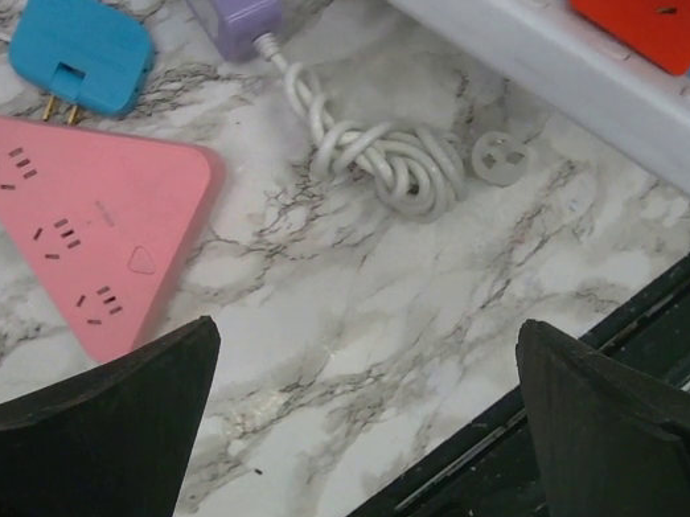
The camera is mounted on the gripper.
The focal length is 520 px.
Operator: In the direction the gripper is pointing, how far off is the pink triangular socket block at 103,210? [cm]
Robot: 12.0 cm
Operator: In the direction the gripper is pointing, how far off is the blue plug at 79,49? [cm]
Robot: 19.7 cm
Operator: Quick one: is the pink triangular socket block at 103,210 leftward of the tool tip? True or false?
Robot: True
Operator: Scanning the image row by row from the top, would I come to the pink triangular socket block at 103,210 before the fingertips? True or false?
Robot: True
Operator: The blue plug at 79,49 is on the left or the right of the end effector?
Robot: Left
